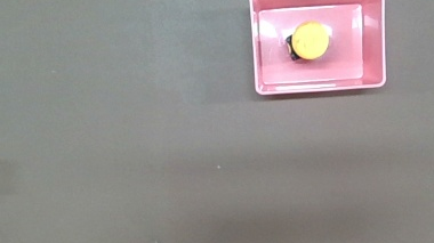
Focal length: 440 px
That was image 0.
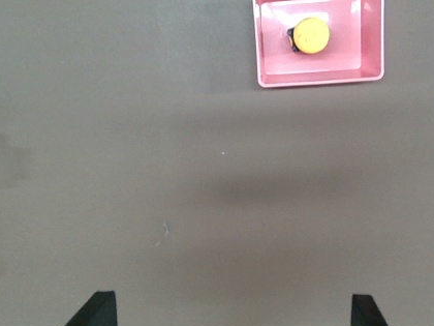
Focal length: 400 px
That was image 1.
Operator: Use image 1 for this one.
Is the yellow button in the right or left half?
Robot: right
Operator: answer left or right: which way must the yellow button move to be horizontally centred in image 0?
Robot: left
